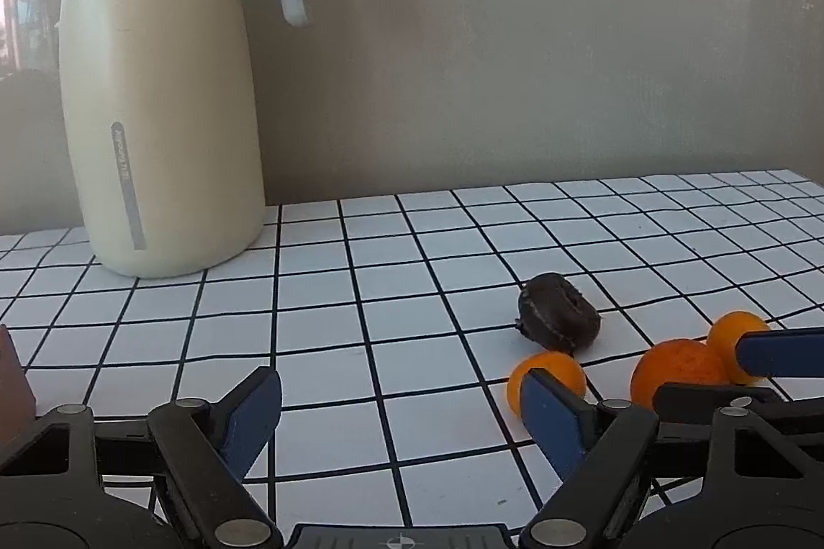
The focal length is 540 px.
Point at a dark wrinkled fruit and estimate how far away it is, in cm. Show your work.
Pixel: (555, 314)
Edges: (522, 287), (588, 345)
Size in pixels = sqrt((588 - 522)^2 + (345 - 287)^2) = 88 px
Physical size ≈ 4.2 cm
Depth = focal length * physical size / size in pixels = 540 * 4.2 / 88 = 25.8 cm
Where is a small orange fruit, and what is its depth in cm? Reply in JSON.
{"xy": [679, 360], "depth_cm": 19.0}
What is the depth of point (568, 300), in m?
0.245
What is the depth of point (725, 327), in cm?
21.9
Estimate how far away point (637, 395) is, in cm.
19.7
